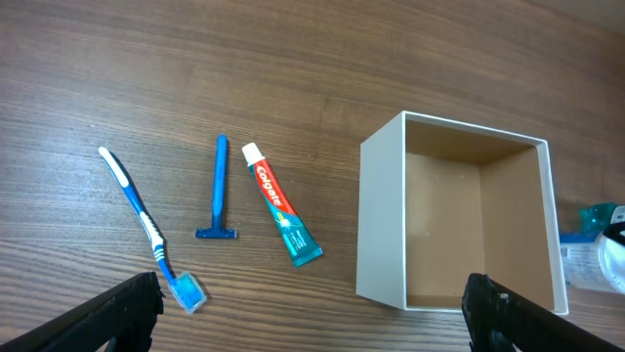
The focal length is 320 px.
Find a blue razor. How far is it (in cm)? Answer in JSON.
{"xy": [216, 233], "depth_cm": 32.9}
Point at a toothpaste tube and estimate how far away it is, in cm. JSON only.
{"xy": [305, 249], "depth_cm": 34.7}
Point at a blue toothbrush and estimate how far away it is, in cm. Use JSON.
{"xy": [186, 288], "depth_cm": 30.8}
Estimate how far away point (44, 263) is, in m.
0.29
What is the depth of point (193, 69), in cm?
37.2
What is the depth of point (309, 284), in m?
0.35
